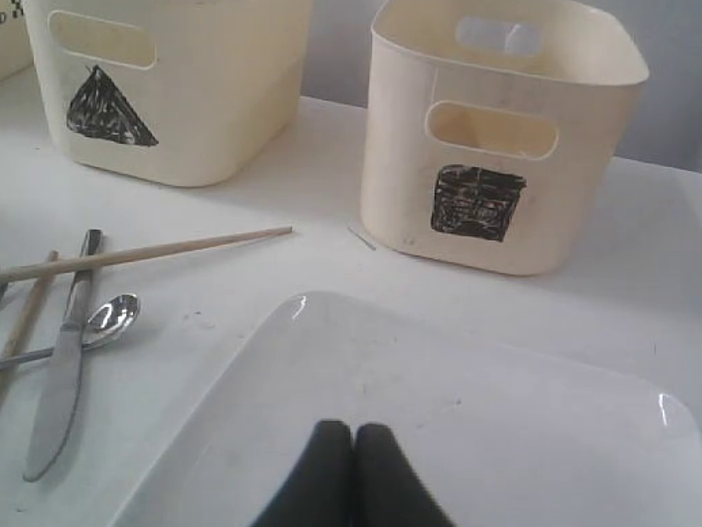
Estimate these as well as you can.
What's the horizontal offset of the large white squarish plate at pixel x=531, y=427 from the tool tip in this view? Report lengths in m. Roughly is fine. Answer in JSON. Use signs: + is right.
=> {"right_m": 0.10}
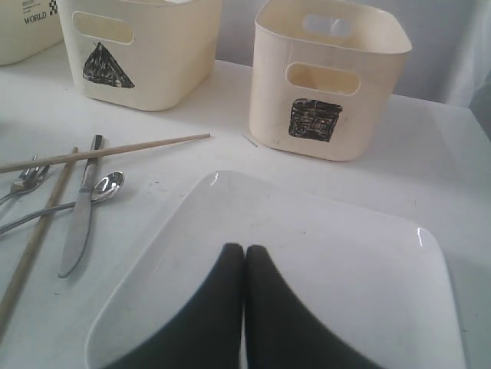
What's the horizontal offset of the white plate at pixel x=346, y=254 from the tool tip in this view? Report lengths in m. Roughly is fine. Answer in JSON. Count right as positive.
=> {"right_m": 0.09}
